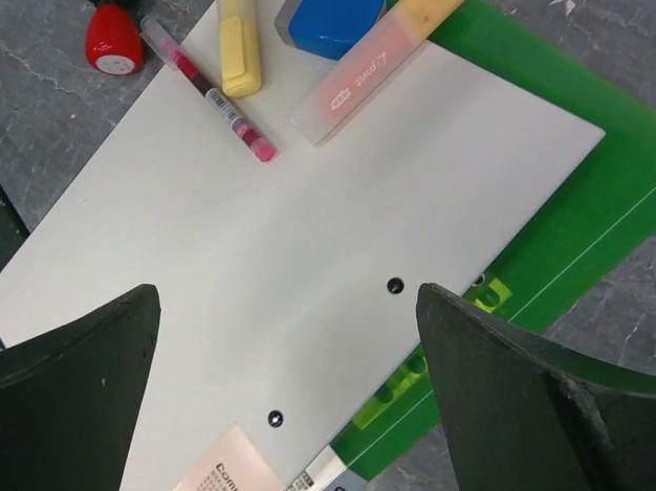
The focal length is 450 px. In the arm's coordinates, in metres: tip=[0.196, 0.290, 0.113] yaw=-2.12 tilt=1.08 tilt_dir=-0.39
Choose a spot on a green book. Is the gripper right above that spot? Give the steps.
Green book: at (651, 165)
Spot straight below the gripper: (333, 301)
Offset right in the picture ~ 0.147 m
Offset up in the picture ~ 0.061 m
Picture right, in the arm's axes = (cos(yaw), sin(yaw)) = (cos(-2.12), sin(-2.12)) = (-0.522, -0.853)
Picture up, in the arm's axes = (-sin(yaw), cos(yaw)) = (0.853, -0.522)
Move = offset right * picture right + offset up * picture up = 0.147 * (-0.522, -0.853) + 0.061 * (0.853, -0.522) = (-0.025, -0.157) m
New position = tip + move = (0.196, 0.290) + (-0.025, -0.157) = (0.171, 0.133) m
Distance to move = sqrt((-0.025)**2 + (-0.157)**2) = 0.159 m
Lined up (within 0.02 m)? 0.159 >= 0.02, so no
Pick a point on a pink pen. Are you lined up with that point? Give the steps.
Pink pen: at (154, 35)
Spot straight below the gripper: (333, 301)
Offset right in the picture ~ -0.119 m
Offset up in the picture ~ 0.175 m
Picture right, in the arm's axes = (cos(yaw), sin(yaw)) = (cos(-2.12), sin(-2.12)) = (-0.522, -0.853)
Picture up, in the arm's axes = (-sin(yaw), cos(yaw)) = (0.853, -0.522)
Move = offset right * picture right + offset up * picture up = -0.119 * (-0.522, -0.853) + 0.175 * (0.853, -0.522) = (0.211, 0.010) m
New position = tip + move = (0.196, 0.290) + (0.211, 0.010) = (0.407, 0.300) m
Distance to move = sqrt(0.211**2 + 0.010**2) = 0.211 m
Lined up (within 0.02 m)? 0.211 >= 0.02, so no
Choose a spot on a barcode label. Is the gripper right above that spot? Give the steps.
Barcode label: at (212, 95)
Spot straight below the gripper: (333, 301)
Offset right in the picture ~ -0.071 m
Offset up in the picture ~ 0.120 m
Picture right, in the arm's axes = (cos(yaw), sin(yaw)) = (cos(-2.12), sin(-2.12)) = (-0.522, -0.853)
Picture up, in the arm's axes = (-sin(yaw), cos(yaw)) = (0.853, -0.522)
Move = offset right * picture right + offset up * picture up = -0.071 * (-0.522, -0.853) + 0.120 * (0.853, -0.522) = (0.139, -0.002) m
New position = tip + move = (0.196, 0.290) + (0.139, -0.002) = (0.335, 0.288) m
Distance to move = sqrt(0.139**2 + (-0.002)**2) = 0.139 m
Lined up (within 0.02 m)? 0.139 >= 0.02, so no
